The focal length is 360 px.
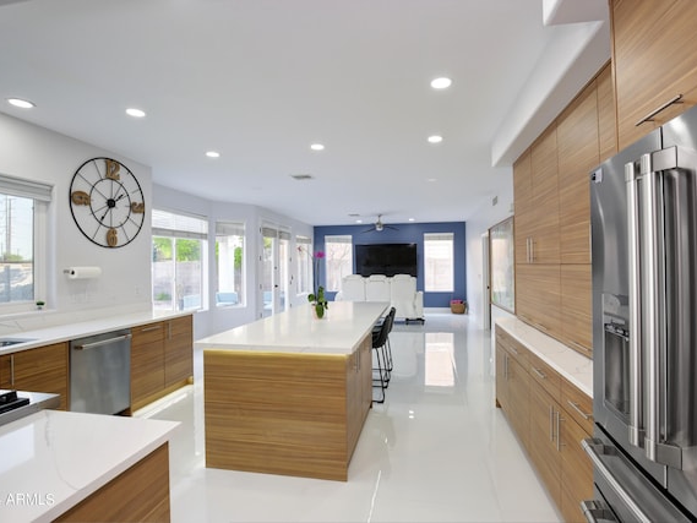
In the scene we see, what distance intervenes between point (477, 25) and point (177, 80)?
190cm

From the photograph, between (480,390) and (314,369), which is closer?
(314,369)

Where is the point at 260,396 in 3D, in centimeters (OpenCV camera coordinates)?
(-58, 89, 241)

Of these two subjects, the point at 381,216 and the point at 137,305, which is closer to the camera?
the point at 137,305

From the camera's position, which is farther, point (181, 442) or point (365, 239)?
point (365, 239)

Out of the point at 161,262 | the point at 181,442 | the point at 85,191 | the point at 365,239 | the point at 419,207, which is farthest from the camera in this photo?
the point at 365,239

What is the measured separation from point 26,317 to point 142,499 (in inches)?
117

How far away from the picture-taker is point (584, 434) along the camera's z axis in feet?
5.04

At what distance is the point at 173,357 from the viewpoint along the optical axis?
394 cm

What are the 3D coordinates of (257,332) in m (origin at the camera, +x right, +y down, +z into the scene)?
(-0.68, 0.54, 2.74)

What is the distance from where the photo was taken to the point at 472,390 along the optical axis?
13.0ft

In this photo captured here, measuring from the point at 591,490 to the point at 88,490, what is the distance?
71.8 inches

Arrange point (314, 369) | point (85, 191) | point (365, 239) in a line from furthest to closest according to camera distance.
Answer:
point (365, 239), point (85, 191), point (314, 369)

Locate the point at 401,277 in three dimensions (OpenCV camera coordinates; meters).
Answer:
(1.24, 0.37, 8.35)

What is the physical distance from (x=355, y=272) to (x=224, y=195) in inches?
223

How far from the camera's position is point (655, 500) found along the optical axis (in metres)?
0.90

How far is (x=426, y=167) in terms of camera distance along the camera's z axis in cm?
462

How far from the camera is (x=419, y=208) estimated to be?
815 cm

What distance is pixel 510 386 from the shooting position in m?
2.88

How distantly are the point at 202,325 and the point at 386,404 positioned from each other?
407cm

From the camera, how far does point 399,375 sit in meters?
4.57

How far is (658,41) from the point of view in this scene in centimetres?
105

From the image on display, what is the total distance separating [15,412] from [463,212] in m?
8.72
